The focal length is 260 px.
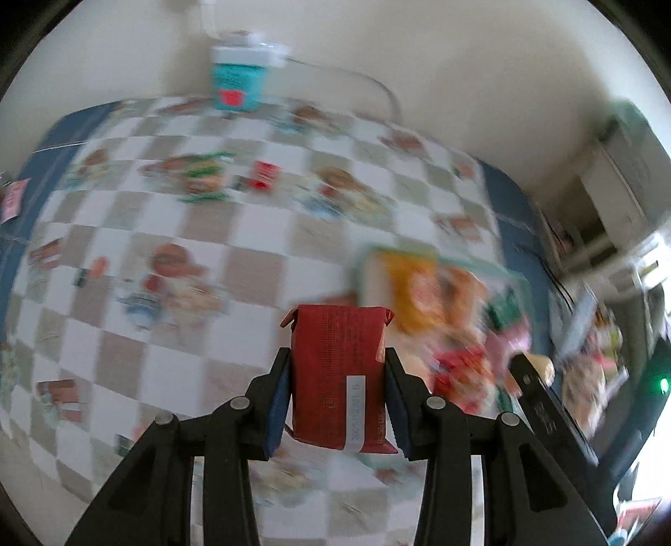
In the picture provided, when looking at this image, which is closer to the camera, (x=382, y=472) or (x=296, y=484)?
(x=296, y=484)

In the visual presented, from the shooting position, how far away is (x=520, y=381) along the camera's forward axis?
5.97 inches

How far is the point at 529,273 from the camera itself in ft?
1.289

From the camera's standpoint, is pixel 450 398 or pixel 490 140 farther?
pixel 490 140

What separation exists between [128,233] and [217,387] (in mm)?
214

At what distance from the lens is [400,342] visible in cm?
23.5

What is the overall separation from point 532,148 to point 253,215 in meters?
0.622

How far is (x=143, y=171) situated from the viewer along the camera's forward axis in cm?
26.8

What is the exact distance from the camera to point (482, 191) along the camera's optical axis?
0.431 metres

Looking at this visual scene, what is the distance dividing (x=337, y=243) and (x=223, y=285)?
0.139m

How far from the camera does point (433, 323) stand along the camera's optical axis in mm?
246

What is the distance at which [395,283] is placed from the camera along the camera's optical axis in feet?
0.899

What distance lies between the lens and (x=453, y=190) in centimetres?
40.1

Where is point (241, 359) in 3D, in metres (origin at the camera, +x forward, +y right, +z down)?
(0.232, -0.090, 0.068)

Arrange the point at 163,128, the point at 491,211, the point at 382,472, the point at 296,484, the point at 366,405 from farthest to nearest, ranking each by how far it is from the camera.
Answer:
the point at 491,211, the point at 163,128, the point at 382,472, the point at 296,484, the point at 366,405

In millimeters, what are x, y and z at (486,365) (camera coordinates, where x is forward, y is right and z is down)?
(274, 191, 96)

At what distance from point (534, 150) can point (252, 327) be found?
68.4 cm
